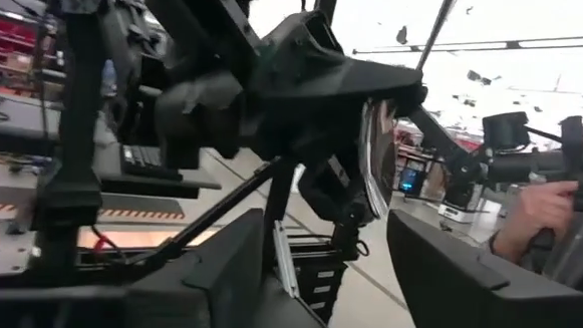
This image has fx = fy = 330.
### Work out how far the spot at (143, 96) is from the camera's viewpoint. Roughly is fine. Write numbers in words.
twenty-six centimetres

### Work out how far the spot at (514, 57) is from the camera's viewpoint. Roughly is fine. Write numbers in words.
three hundred forty-six centimetres

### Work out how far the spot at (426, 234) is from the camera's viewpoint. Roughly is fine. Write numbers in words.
eight centimetres

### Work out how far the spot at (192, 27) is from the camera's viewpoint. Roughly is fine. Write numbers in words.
seventeen centimetres

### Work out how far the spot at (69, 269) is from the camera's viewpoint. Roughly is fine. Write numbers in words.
forty-nine centimetres

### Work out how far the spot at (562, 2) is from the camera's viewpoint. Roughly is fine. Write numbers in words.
three hundred eight centimetres

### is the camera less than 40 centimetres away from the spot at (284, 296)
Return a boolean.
false

